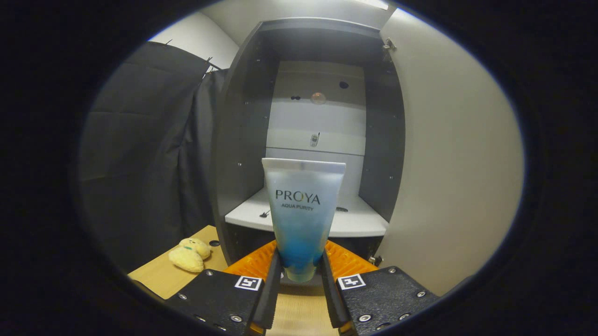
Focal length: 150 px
### From where this photo was taken, how far away is the open cabinet at (243, 140) (mm)?
329 mm

### From where this photo was taken, how far away is pixel (281, 242) (mm)?
100 mm

### From where this photo was taken, how far away is the tube at (302, 205) (mm)?
86 mm

